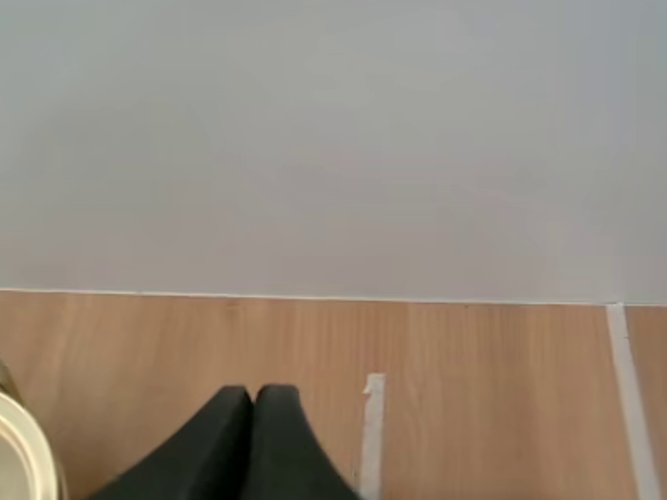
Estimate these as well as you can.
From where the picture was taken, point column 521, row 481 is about 40.5 centimeters away.
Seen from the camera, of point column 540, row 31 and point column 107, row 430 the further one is point column 107, row 430.
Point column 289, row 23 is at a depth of 29.6 centimeters.
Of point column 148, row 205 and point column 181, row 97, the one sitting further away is point column 148, row 205.
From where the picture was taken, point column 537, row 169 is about 36.1 centimeters away.
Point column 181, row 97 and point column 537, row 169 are 19.3 centimeters apart.
